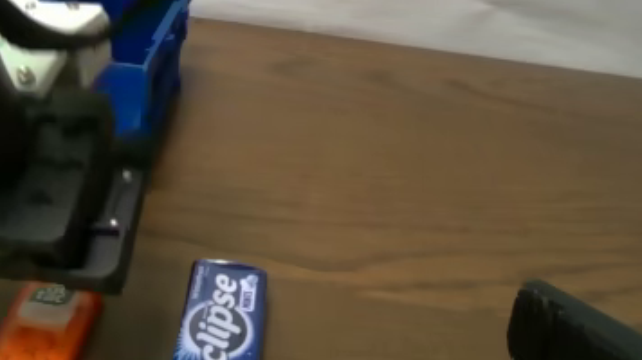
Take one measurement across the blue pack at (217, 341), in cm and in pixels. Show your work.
True size ≈ 3.6 cm
Edges: (179, 337), (261, 346)
Size in the image = √((261 - 179)² + (346 - 337)²) = 82 px
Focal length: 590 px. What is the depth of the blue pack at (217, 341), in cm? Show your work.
Distance from the camera = focal length × true size / size in the image = 590 × 3.6 / 82 = 25.9 cm
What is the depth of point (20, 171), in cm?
19.6
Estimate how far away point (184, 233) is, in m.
0.349
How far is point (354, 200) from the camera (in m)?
0.392
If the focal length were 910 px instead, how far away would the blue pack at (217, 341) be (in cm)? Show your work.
Distance from the camera = focal length × true size / size in the image = 910 × 3.6 / 82 = 40.0 cm
